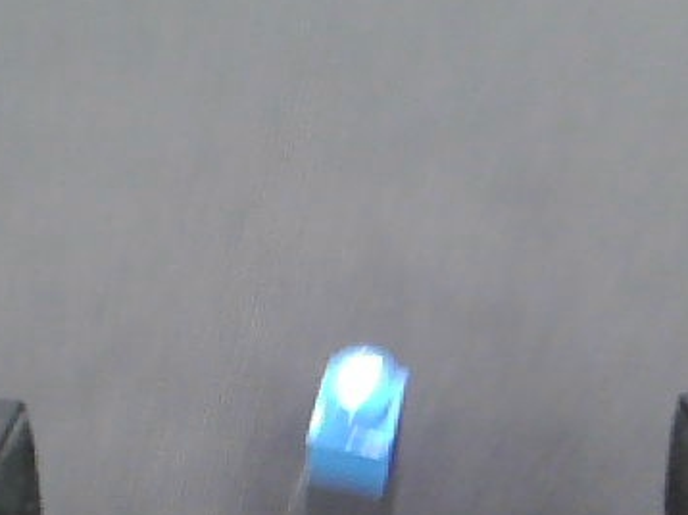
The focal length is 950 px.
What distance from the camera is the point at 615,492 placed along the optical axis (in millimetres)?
390

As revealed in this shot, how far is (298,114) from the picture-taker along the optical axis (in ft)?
1.696

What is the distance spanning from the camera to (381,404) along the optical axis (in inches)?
14.23

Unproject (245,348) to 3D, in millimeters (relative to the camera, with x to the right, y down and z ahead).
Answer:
(-44, 41, 424)

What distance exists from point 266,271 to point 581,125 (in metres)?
0.198

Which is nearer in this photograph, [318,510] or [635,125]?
[318,510]

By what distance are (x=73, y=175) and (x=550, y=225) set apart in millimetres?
242

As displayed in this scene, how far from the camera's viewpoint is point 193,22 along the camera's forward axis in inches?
22.06

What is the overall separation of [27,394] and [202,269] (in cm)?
9.5

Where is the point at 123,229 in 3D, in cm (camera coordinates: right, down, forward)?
(-10.7, -1.4, 46.3)

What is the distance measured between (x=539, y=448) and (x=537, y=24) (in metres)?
0.282

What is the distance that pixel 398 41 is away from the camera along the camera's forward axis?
0.558m

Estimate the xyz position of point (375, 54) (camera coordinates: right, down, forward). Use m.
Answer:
(0.019, -0.119, 0.549)

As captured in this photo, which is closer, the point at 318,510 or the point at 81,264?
the point at 318,510

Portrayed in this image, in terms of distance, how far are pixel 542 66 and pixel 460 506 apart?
0.905ft

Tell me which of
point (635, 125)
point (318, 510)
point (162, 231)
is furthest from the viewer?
point (635, 125)

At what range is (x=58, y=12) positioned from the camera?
0.562m

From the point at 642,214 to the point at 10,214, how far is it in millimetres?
316

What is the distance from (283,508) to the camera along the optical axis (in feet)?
1.250

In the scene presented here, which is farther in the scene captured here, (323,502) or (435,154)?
(435,154)

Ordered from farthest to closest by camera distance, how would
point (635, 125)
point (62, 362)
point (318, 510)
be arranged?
point (635, 125)
point (62, 362)
point (318, 510)

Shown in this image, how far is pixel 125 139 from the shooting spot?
0.500 metres

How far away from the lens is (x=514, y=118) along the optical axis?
52.2 centimetres
